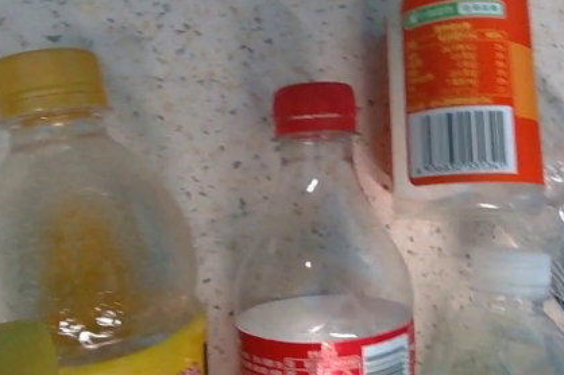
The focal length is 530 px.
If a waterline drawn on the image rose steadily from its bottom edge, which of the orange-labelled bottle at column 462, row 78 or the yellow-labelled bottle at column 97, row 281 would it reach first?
the yellow-labelled bottle
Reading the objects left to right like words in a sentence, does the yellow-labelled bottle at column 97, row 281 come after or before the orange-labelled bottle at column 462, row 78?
before
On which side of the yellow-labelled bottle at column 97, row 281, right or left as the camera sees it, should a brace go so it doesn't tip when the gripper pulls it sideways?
right
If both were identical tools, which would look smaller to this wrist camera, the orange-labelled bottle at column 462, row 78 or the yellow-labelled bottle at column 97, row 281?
the orange-labelled bottle
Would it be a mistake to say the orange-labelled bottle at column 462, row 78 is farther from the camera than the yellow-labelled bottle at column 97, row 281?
no
